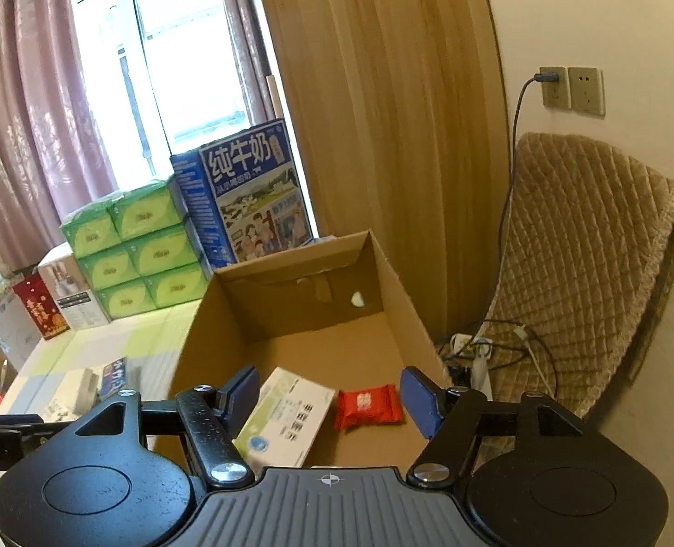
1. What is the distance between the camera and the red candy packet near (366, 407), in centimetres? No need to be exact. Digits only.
33
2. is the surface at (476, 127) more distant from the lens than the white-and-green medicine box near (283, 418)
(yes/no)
Yes.
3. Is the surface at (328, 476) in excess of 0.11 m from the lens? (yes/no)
No.
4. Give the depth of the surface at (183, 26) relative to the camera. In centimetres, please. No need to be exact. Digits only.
129
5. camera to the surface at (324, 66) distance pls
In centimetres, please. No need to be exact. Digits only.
60
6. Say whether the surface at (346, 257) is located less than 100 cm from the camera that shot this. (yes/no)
Yes.
